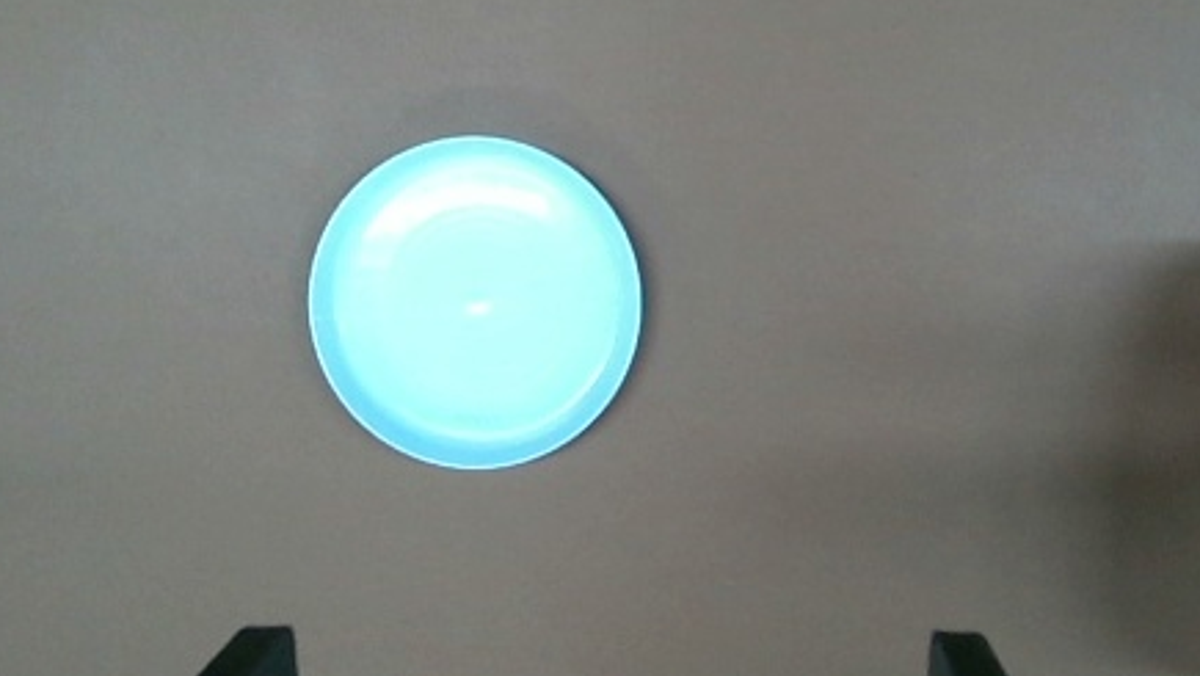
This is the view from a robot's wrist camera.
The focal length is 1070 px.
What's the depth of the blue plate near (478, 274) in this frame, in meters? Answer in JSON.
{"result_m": 0.609}
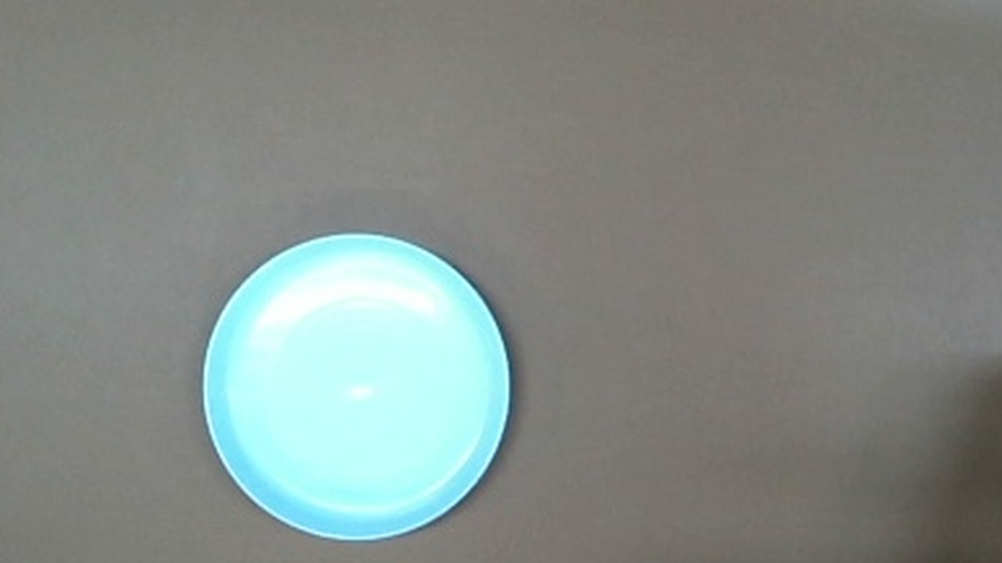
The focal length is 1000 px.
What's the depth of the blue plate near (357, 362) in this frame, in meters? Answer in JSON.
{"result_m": 0.621}
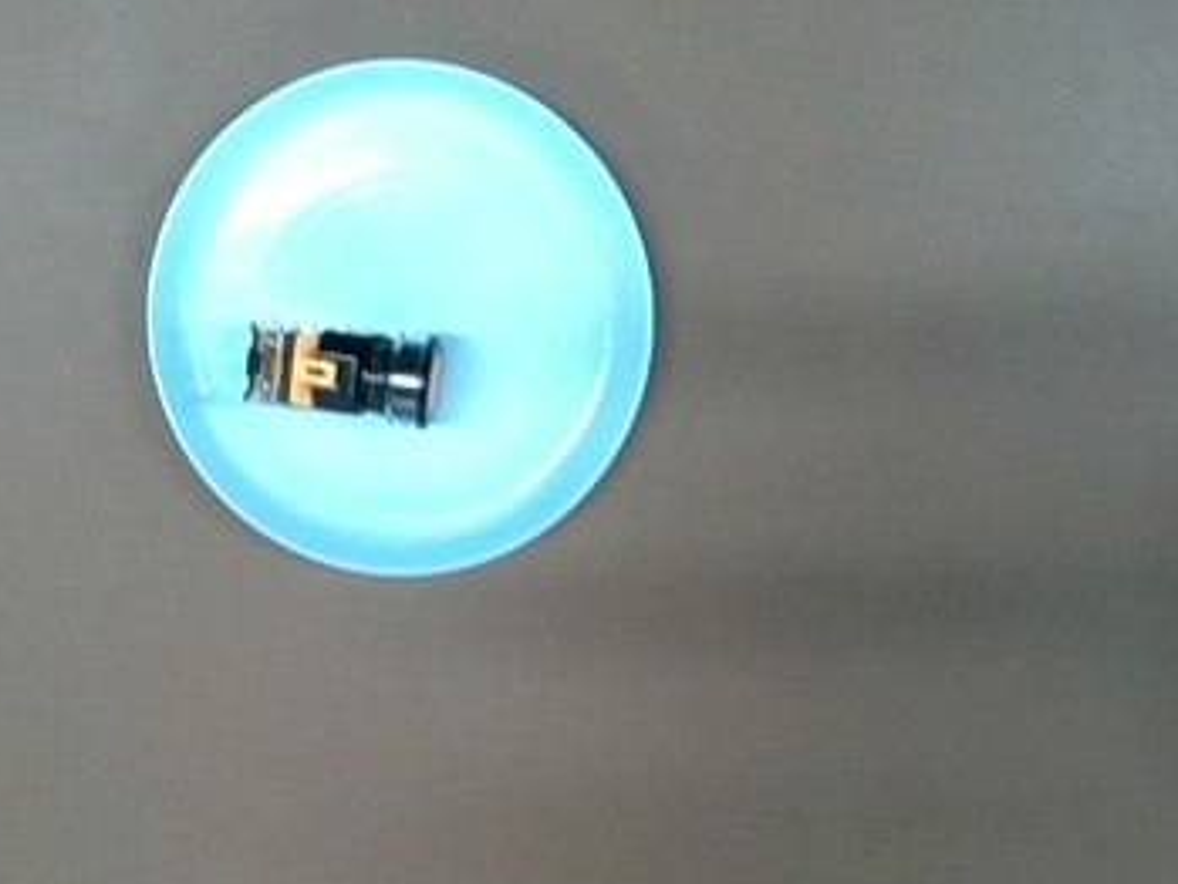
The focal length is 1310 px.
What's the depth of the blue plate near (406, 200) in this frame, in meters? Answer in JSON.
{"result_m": 0.482}
